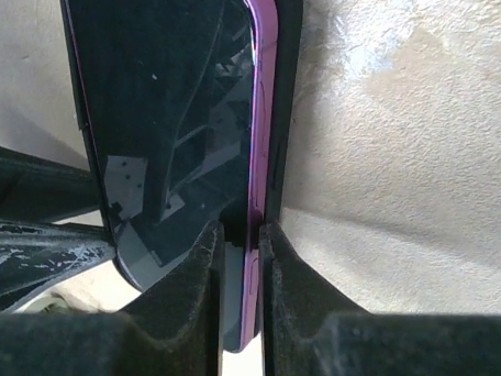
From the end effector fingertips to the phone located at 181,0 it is 69 mm.
